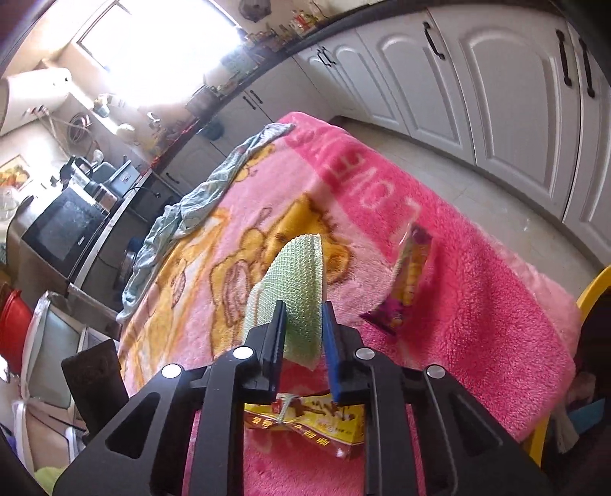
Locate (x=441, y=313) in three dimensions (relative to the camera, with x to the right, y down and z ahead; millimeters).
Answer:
(94, 43, 136)

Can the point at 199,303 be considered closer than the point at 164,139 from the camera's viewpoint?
Yes

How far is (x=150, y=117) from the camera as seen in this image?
1303mm

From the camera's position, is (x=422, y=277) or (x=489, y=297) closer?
(x=489, y=297)

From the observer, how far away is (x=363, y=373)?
73mm

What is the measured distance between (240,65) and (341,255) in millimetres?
2145

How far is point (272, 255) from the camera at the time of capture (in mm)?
278

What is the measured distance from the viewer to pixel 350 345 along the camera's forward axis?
86mm

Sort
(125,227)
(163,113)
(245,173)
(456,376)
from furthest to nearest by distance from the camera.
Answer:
(163,113) > (125,227) > (245,173) > (456,376)

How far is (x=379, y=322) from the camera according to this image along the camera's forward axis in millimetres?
157

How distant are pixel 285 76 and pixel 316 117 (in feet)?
1.323

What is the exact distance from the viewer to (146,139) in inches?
62.34

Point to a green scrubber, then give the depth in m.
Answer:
[302, 283], 0.129 m

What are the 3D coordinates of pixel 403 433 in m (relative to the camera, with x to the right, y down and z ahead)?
(0.026, 0.048, 0.043)

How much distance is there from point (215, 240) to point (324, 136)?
271 mm

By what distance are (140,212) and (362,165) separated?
183.1cm

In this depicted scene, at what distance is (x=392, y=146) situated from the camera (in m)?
1.150

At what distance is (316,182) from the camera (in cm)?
29.2
